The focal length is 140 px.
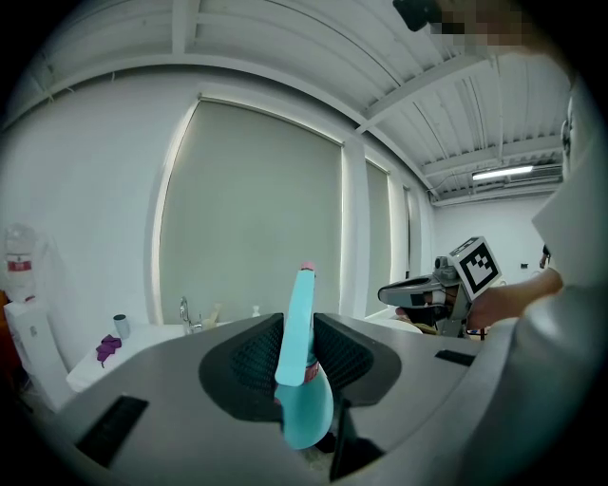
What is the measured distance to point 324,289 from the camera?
1.27m

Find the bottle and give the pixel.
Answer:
(302, 365)

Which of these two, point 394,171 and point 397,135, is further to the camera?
point 394,171

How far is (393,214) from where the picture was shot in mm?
1873

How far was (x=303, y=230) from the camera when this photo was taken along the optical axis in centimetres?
118.3

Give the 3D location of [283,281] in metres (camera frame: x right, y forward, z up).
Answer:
(-0.155, 1.067, -0.295)

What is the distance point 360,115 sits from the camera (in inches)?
45.71

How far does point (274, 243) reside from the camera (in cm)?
104.6

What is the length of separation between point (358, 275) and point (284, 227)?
795 mm

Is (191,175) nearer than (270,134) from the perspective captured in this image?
Yes

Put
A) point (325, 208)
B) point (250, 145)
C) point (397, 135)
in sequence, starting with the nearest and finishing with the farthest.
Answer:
point (250, 145)
point (325, 208)
point (397, 135)

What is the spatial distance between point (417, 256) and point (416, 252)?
0.07 m

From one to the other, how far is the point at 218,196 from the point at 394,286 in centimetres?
104.5

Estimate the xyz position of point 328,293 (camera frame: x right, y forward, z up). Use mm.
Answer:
(228, 1291, -478)

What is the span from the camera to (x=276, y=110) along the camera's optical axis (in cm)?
104.0

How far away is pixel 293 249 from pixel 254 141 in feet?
3.07

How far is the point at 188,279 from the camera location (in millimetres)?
733

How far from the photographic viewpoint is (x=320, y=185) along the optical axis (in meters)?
1.30
